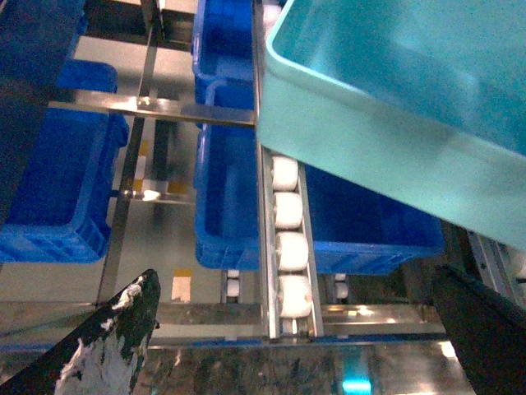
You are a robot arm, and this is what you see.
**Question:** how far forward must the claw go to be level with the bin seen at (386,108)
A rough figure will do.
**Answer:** 12 centimetres

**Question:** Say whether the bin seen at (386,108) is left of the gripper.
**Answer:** no

